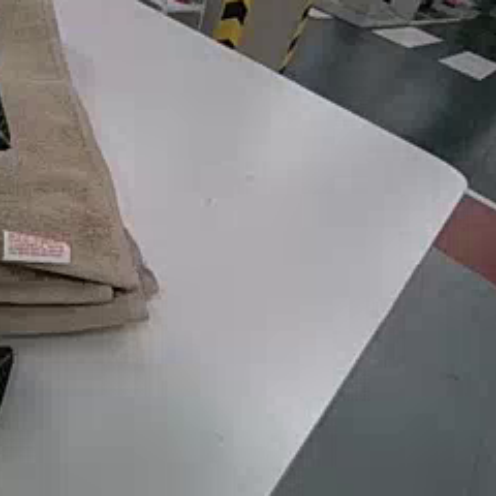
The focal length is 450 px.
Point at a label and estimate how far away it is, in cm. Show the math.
Position in the image: (38, 246)
Edge pixels: (3, 245), (71, 253)
Span in pixels = √((71 - 3)² + (253 - 245)²) = 68 px
Real span ≈ 3.0 cm
Depth = focal length · real span / span in pixels = 450 · 3.0 / 68 = 19.9 cm
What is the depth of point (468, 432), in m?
1.294
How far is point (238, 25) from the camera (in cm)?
229.3
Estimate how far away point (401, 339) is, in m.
1.517
